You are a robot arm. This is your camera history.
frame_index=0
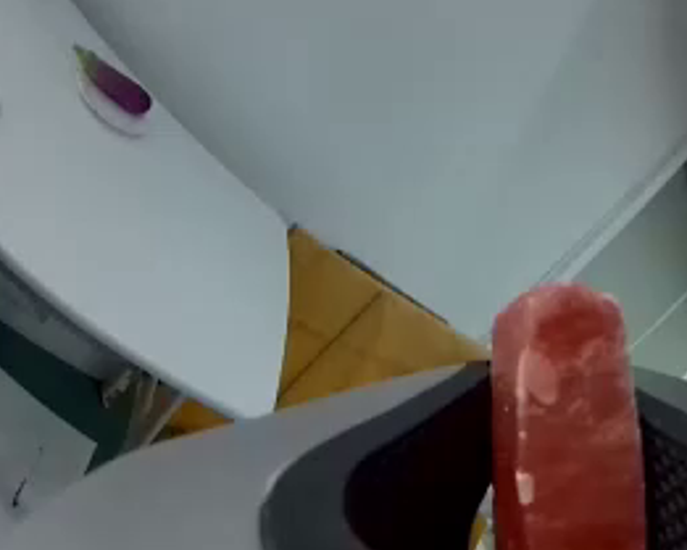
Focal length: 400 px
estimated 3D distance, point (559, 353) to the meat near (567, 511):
1.4 in
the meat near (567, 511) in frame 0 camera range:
2.9 in
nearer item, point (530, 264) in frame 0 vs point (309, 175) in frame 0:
Point (309, 175) in frame 0
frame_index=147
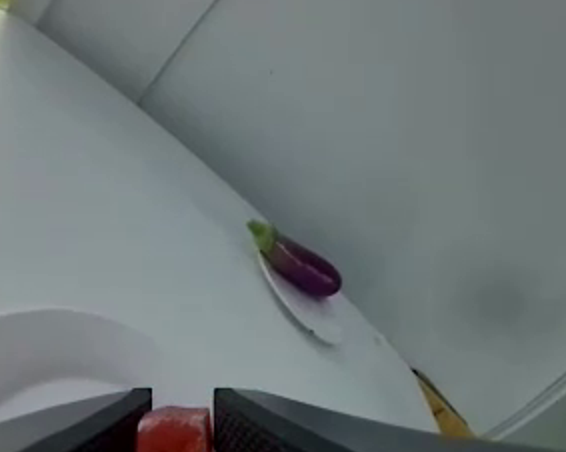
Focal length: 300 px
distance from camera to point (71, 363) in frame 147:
3.5 in
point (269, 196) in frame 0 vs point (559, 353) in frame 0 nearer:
Point (559, 353) in frame 0
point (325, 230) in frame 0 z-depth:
48.7 in
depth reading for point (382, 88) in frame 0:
39.4 in
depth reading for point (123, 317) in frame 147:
5.4 in
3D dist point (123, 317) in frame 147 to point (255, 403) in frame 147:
3.7 in
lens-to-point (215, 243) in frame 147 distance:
11.6 in
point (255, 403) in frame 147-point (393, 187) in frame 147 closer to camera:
Point (255, 403) in frame 147
